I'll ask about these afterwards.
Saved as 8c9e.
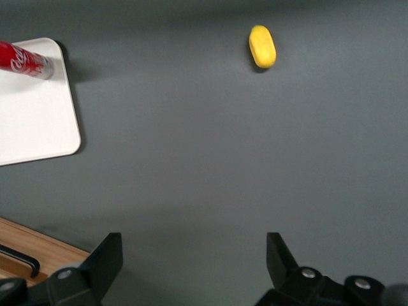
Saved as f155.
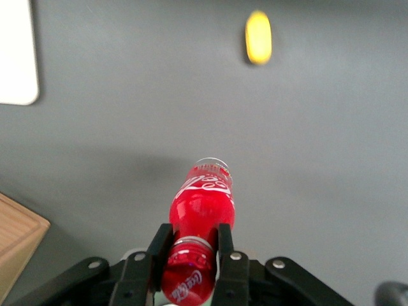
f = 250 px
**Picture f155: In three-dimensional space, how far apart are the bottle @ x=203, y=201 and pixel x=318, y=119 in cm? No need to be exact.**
46 centimeters

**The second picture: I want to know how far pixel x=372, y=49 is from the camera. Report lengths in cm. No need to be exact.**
50 centimeters

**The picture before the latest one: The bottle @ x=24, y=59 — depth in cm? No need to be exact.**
48 centimeters

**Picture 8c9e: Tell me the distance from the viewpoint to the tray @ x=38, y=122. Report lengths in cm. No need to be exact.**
58 centimeters

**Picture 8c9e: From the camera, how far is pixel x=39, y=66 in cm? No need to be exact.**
52 centimeters

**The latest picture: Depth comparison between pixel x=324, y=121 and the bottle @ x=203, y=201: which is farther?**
pixel x=324, y=121

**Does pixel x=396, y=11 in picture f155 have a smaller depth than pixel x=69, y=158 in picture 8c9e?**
yes

